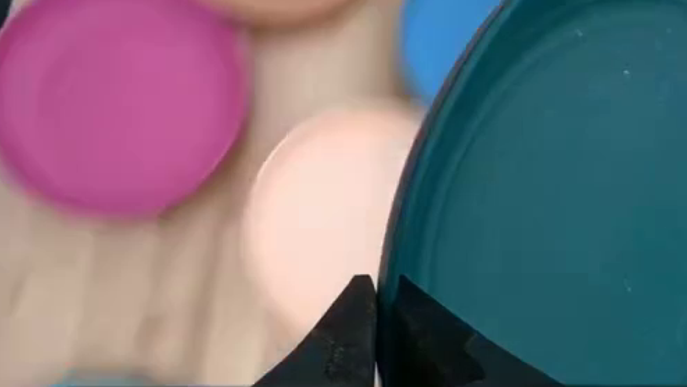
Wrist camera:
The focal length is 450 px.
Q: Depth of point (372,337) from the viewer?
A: The camera is 7.3 centimeters from point (372,337).
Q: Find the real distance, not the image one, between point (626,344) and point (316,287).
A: Roughly 23.4 centimeters.
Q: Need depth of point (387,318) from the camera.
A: 9.1 centimeters from the camera.
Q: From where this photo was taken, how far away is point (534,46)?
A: Approximately 11.9 centimeters.
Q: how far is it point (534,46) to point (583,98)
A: My estimate is 2.2 centimeters.
